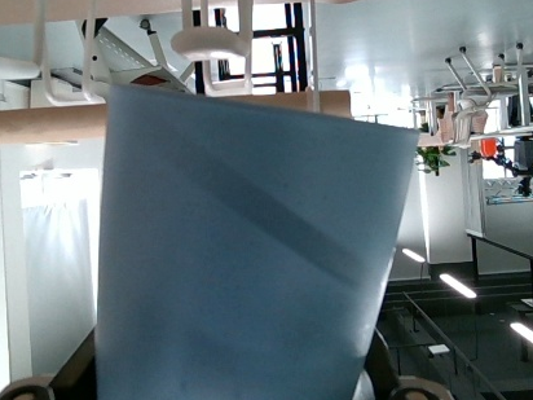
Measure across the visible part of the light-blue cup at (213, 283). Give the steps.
Real span: about 7.1 cm
Edges: (99, 266), (378, 308)
Span in pixels = sqrt((378 - 99)^2 + (308 - 266)^2) = 282 px
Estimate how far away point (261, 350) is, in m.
0.11
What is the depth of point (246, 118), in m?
0.10
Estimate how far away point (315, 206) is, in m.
0.11
